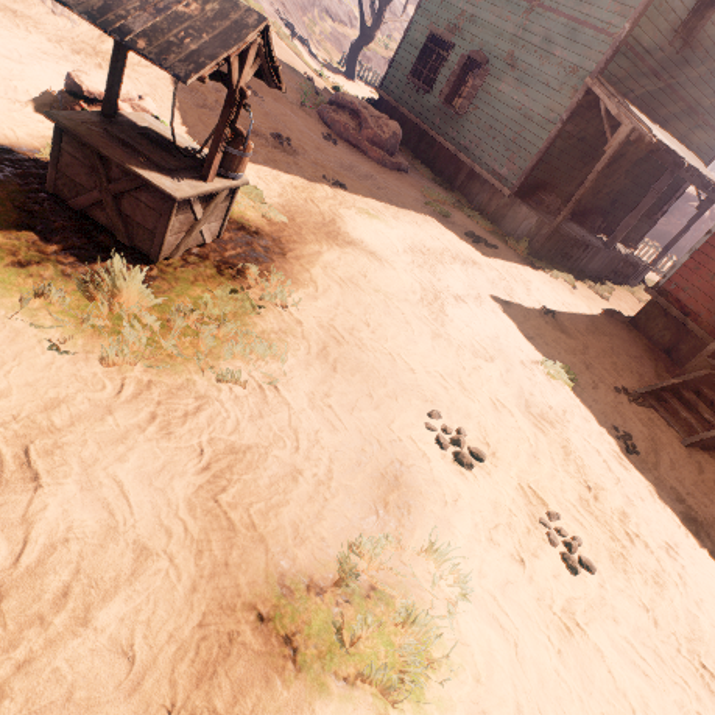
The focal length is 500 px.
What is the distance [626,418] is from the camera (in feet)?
26.5

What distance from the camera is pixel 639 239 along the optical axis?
1953 centimetres

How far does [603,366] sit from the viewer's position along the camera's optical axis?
9.49 metres

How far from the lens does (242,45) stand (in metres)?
4.36

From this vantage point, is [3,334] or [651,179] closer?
[3,334]

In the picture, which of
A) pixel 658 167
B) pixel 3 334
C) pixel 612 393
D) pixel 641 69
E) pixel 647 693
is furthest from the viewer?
pixel 658 167

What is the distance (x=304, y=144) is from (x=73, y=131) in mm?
7997

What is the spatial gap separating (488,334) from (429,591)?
5130 mm

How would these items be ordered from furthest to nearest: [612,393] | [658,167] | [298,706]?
[658,167]
[612,393]
[298,706]

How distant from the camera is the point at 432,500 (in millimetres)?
4227

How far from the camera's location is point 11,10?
894 centimetres

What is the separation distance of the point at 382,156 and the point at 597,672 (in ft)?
43.6

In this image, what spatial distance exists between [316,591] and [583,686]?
7.02ft

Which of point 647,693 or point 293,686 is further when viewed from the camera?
point 647,693

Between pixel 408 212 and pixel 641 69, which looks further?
pixel 641 69

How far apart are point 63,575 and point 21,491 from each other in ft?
1.94

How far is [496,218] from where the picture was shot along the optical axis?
14.9 meters

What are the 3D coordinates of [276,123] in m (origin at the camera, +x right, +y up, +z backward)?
(-1.93, 5.43, -11.82)

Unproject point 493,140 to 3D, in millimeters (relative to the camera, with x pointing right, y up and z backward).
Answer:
(3923, 6306, -15191)

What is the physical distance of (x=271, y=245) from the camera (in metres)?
6.82

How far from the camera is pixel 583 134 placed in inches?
561

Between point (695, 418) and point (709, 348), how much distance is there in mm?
1836

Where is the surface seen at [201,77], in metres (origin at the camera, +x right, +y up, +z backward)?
(-1.26, 2.24, -4.04)
